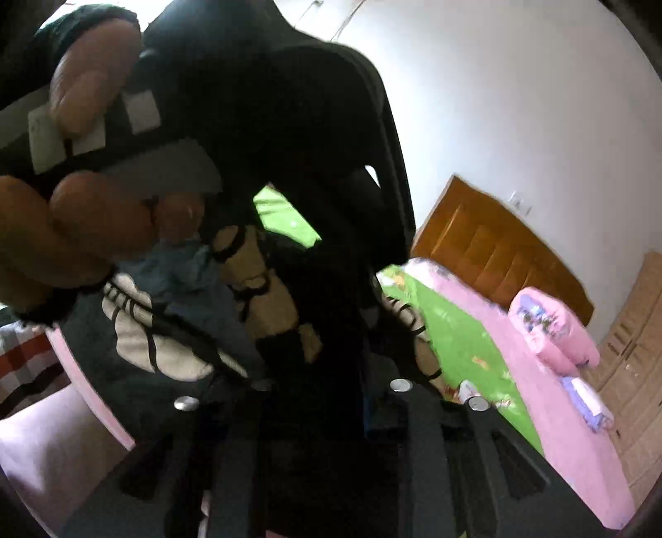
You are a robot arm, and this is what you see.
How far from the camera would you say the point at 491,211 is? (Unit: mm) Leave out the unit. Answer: 1383
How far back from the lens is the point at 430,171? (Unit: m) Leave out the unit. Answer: 1.492
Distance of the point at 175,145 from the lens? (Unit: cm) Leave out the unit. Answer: 6.3
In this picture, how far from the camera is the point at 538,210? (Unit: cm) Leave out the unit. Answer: 135.3
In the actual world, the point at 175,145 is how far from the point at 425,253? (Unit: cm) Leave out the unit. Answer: 160.1
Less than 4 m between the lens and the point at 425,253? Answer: Yes
